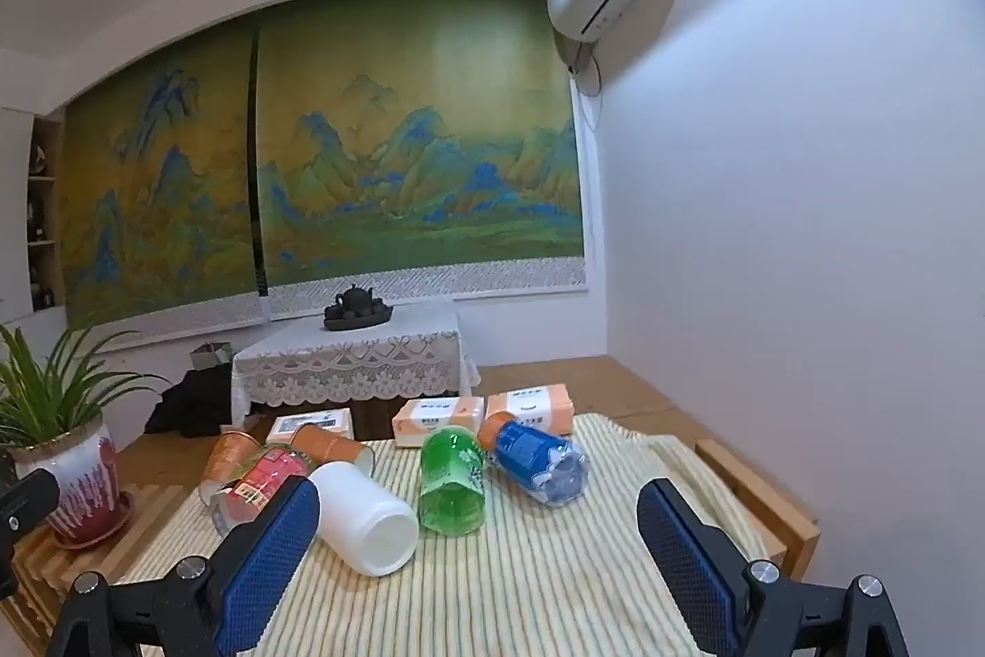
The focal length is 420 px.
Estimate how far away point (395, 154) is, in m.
1.68
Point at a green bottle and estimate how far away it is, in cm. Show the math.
Location: (453, 501)
Edges: (422, 480), (482, 480)
Size in pixels = 482 - 422 = 60 px
Actual size ~ 5.5 cm
Depth = focal length * actual size / size in pixels = 420 * 5.5 / 60 = 38.5 cm
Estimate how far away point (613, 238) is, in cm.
173.7
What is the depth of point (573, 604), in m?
0.28
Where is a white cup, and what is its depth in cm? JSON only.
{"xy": [366, 522], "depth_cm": 29.9}
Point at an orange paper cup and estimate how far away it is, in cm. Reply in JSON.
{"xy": [312, 442], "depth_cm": 44.8}
